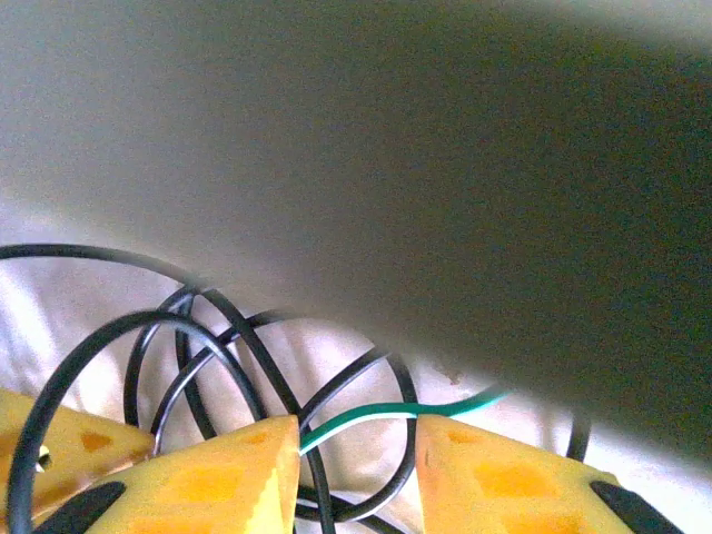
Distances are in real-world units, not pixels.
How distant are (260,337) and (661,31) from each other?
10.2 cm

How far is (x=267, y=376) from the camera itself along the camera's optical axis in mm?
103

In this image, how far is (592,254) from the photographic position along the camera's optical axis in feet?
0.288

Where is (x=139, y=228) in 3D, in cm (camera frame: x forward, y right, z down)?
(10.8, -5.4, -1.1)

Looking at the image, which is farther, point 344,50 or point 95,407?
point 95,407

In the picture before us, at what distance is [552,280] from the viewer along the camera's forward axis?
0.091 meters

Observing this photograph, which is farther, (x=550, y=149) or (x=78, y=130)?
(x=78, y=130)

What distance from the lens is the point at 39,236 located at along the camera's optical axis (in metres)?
0.117

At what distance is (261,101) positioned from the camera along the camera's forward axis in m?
0.096

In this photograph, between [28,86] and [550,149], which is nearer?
[550,149]

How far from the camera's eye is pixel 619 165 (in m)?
0.083

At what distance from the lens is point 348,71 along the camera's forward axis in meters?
0.090

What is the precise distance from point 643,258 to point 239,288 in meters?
0.087

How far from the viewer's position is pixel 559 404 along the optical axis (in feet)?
0.314

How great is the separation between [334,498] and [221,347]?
0.049 metres

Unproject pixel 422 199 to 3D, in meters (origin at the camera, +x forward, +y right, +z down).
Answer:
(0.093, 0.014, -0.015)

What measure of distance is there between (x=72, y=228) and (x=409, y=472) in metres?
0.105

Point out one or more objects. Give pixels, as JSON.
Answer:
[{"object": "green cable", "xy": [366, 416]}]
